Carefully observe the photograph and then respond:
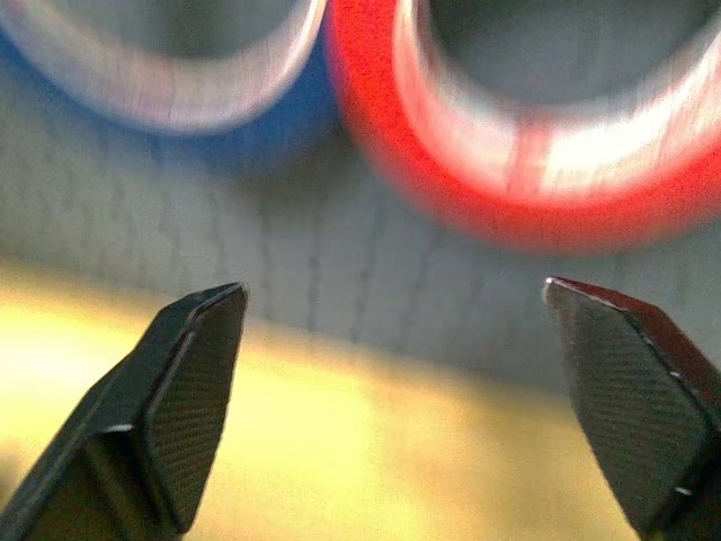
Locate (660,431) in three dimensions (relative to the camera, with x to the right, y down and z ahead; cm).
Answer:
(4.6, 2.5, 6.5)

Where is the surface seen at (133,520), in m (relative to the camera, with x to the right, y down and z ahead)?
(-0.031, 0.036, 0.062)

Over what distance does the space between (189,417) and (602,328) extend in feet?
0.243

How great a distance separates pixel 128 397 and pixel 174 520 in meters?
0.022

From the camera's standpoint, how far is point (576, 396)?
0.297ft

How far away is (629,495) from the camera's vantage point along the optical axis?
72 mm

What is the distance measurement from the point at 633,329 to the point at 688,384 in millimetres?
13

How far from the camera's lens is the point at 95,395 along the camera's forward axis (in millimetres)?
62

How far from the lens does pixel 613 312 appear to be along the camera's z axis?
0.077 m

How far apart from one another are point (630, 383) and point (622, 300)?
17mm

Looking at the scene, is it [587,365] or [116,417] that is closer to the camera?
[116,417]

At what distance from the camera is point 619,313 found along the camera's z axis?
76 millimetres

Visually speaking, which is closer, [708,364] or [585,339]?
[708,364]

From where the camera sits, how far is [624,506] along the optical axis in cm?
7.2

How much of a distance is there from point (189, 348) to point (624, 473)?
0.075m

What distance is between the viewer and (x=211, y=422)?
0.259 feet

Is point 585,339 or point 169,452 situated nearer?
point 169,452

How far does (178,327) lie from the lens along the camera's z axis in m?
0.074

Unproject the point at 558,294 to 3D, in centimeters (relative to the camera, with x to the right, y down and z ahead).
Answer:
(4.7, 0.6, 9.9)

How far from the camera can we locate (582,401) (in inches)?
3.43

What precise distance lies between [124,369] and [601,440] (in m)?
0.083
